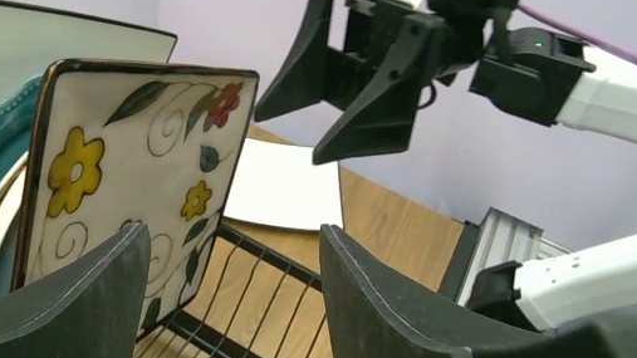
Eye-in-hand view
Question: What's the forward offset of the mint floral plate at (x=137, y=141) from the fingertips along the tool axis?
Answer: 118 mm.

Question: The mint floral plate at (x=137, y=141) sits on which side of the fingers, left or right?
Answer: Left.

